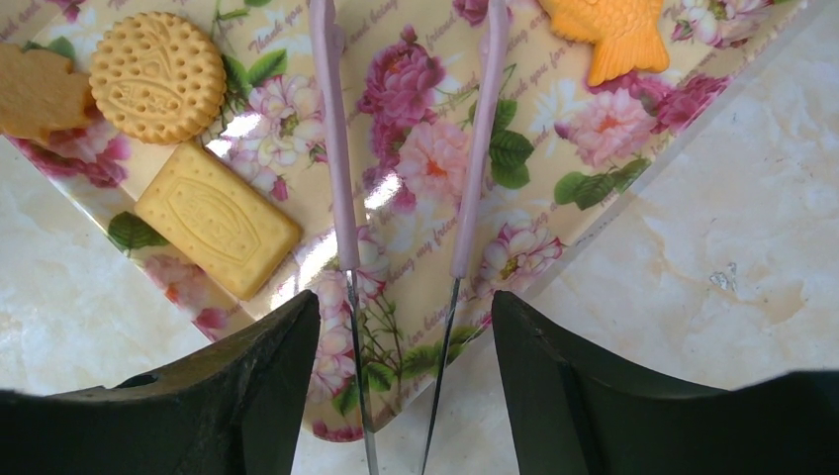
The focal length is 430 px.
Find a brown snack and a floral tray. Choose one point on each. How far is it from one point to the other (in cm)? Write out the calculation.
Brown snack: pixel (158, 84), depth ≈ 15.5 cm
Floral tray: pixel (581, 138), depth ≈ 16.6 cm
Gap in the image plane ≈ 15.9 cm
Depth gap = 16.6 - 15.5 = 1.1 cm
Straight-line distance = √(gap in the image plane² + depth gap²) = √(15.9² + 1.1²) = 15.9 cm
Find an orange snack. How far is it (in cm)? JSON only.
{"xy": [609, 24], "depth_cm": 15.0}
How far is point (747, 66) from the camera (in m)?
0.154
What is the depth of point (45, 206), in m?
0.171
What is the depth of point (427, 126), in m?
0.165
